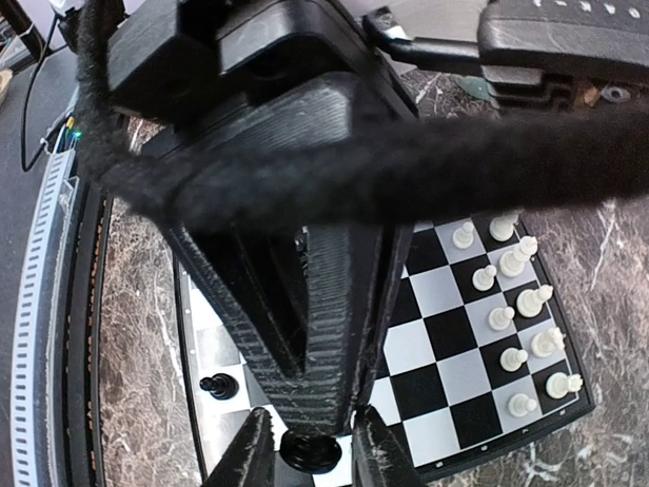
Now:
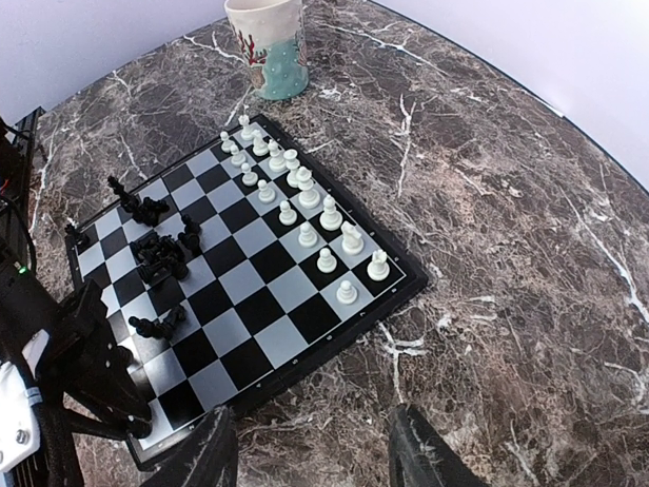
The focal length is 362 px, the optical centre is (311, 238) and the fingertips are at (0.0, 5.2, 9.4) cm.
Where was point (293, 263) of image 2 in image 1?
[474, 344]
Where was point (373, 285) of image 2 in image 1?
[547, 401]
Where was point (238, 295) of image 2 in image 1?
[399, 364]
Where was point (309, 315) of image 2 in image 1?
[472, 416]
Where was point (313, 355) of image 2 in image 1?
[460, 463]
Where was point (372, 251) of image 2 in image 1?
[559, 360]
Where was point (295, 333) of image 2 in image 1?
[451, 432]
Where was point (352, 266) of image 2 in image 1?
[534, 370]
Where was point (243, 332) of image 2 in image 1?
[395, 413]
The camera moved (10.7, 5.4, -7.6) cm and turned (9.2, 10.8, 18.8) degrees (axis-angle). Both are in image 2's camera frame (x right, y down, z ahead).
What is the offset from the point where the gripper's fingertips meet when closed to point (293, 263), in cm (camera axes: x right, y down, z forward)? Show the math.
In image 1: (474, 344)
Lens distortion: too large to triangulate
Depth ≈ 30.4 cm
Right of the camera = (x - centre x) · depth / focal length = (293 - 311) · 30.4 / 362 = -1.5 cm
Down from the camera = (y - centre y) · depth / focal length = (263 - 238) · 30.4 / 362 = 2.1 cm
Offset = (right, down, depth) - fingertips = (-1.5, 2.1, 30.4) - (0.0, 5.2, 9.4) = (-1.5, -3.1, 21.0) cm
Between the fingers? no
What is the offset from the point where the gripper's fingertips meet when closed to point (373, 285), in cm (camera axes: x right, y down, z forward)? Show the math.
In image 1: (547, 401)
Lens distortion: too large to triangulate
Depth ≈ 28.5 cm
Right of the camera = (x - centre x) · depth / focal length = (373 - 311) · 28.5 / 362 = 4.9 cm
Down from the camera = (y - centre y) · depth / focal length = (285 - 238) · 28.5 / 362 = 3.7 cm
Offset = (right, down, depth) - fingertips = (4.9, 3.7, 28.5) - (0.0, 5.2, 9.4) = (4.9, -1.5, 19.1) cm
Between the fingers? no
